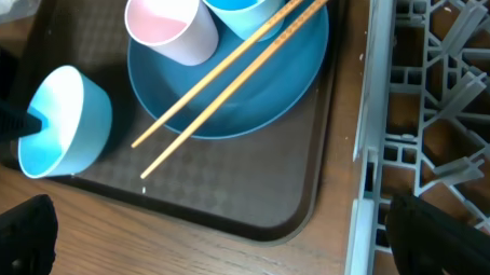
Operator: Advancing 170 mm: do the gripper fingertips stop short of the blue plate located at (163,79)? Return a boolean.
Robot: True
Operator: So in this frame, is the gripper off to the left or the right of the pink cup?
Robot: Right
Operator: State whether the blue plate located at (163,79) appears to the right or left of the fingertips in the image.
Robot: Left
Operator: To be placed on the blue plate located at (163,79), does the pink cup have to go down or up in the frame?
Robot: Down
